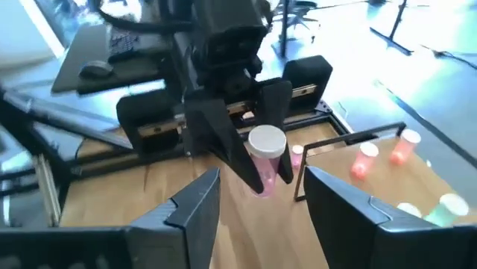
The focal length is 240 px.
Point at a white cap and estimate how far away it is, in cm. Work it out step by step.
Position in the image: (267, 138)
Opposite edges: (249, 141), (285, 141)
Span in the image = 285 − 249 = 36 px
Real span ≈ 2.4 cm
Depth = focal length × real span ÷ span in the image = 240 × 2.4 ÷ 36 = 16.0 cm
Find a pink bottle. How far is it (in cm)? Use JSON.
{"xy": [410, 140], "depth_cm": 37.9}
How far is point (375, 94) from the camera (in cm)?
217.2
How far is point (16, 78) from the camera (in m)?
2.55
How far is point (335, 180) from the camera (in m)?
0.09
